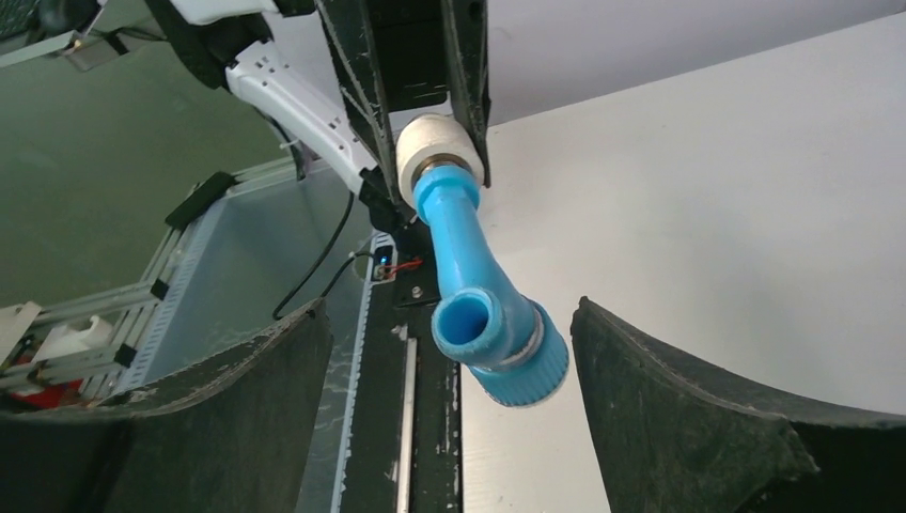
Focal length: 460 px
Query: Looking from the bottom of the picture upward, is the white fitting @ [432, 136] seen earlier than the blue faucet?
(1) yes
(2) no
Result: (2)
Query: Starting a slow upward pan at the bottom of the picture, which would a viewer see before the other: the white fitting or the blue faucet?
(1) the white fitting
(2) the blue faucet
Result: (2)
